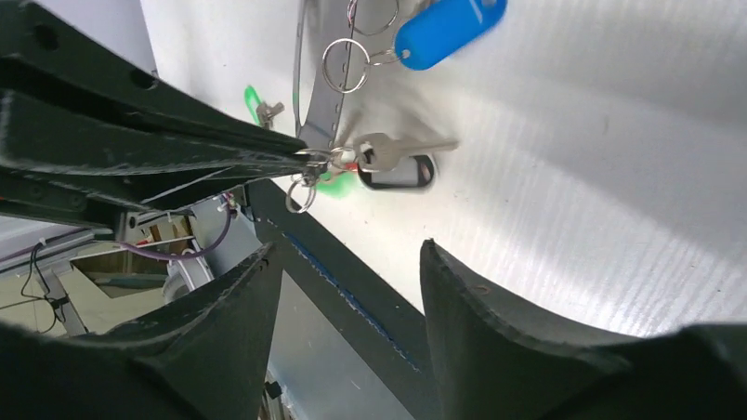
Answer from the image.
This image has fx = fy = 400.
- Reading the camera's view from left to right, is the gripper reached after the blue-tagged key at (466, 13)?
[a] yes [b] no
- b
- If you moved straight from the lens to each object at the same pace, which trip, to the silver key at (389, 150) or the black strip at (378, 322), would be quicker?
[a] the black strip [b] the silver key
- b
